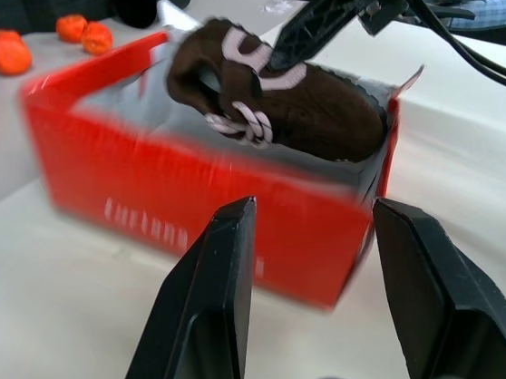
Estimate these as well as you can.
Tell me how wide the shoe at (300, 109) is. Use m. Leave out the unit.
0.051
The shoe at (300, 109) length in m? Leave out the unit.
0.128
